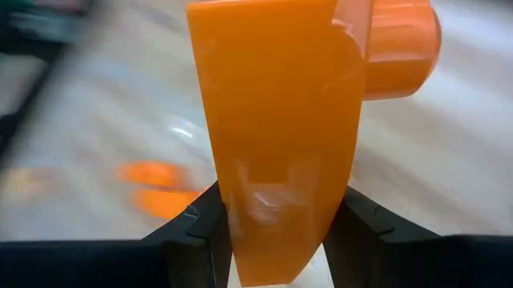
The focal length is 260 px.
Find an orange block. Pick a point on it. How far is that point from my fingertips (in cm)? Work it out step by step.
Where the fingertips would meet: at (281, 186), depth ≈ 10.9 cm
Orange block: at (276, 120), depth ≈ 6.6 cm
Forward = object depth - fingertip depth = 6.6 - 10.9 = -4.3 cm
Right of the fingertips ≈ -0.5 cm
Down from the fingertips ≈ -2.4 cm
Total distance = √(forward² + right² + down²) = √((-4.3)² + (-0.5)² + (-2.4)²) = 4.9 cm
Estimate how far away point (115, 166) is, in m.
0.402
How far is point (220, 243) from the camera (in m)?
0.069
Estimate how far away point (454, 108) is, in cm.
27.1
